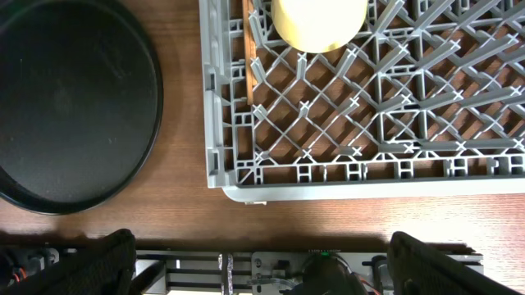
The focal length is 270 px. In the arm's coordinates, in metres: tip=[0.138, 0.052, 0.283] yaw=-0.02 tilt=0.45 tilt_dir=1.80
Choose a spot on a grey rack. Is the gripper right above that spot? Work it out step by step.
Grey rack: pixel (416, 134)
Spot straight below the gripper: (284, 173)
Gap right in the picture ≈ 0.178 m
Gap up in the picture ≈ 0.056 m
Picture right, in the arm's axes = (cos(yaw), sin(yaw)) = (cos(-0.02), sin(-0.02)) = (1.000, -0.020)
Picture up, in the arm's axes = (-sin(yaw), cos(yaw)) = (0.020, 1.000)
Move = gap right * picture right + gap up * picture up = 0.178 * (1.000, -0.020) + 0.056 * (0.020, 1.000) = (0.179, 0.052) m
Goal = tip + move = (0.138, 0.052) + (0.179, 0.052) = (0.317, 0.104) m
Distance to move = sqrt(0.179^2 + 0.052^2) = 0.186 m
Lined up (within 0.02 m)? 0.186 >= 0.02, so no
